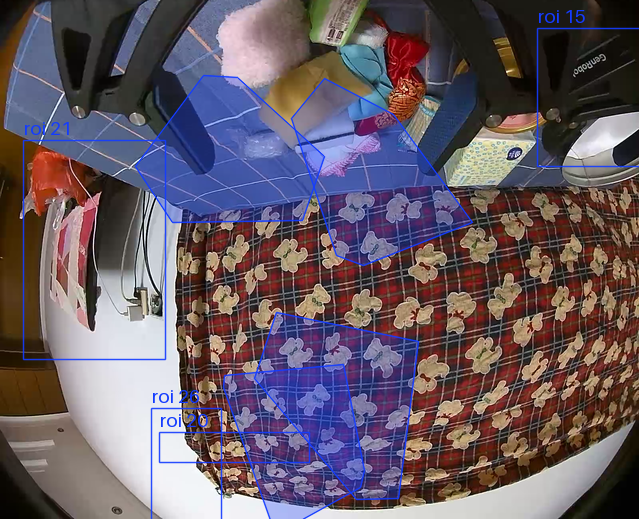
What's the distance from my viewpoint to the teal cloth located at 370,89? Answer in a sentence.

That's 15.2 cm.

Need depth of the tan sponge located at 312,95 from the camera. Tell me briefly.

Estimated at 13.3 cm.

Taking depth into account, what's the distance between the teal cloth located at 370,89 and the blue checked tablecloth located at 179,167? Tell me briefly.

34.3 cm or so.

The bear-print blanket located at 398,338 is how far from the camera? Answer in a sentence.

The depth is 41.4 cm.

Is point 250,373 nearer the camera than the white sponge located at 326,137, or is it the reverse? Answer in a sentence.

The white sponge located at 326,137 sits closer.

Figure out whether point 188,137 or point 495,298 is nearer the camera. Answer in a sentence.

Point 188,137 is the nearer one.

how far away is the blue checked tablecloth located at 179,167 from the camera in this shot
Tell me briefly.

35.7 cm, roughly.

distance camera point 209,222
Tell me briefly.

62.0 cm or so.

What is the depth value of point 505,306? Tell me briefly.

Approximately 34.3 cm.

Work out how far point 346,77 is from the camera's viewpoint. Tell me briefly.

Approximately 14.2 cm.

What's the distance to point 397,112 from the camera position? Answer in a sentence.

It's about 20.2 cm away.

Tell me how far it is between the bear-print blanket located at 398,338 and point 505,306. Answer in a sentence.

I get 21.6 cm.

